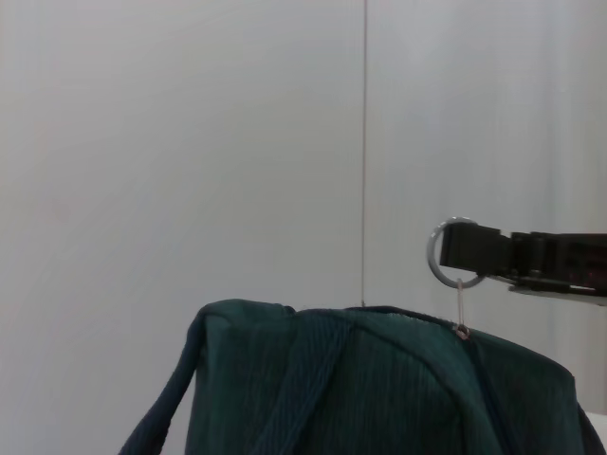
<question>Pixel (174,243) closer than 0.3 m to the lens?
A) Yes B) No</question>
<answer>B</answer>
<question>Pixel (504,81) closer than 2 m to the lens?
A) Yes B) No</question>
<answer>A</answer>
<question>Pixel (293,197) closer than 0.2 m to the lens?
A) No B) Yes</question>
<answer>A</answer>
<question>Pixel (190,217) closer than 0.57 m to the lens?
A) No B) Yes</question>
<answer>B</answer>
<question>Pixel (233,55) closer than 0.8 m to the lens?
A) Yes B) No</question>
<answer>A</answer>
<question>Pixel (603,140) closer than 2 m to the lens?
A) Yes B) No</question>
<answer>A</answer>
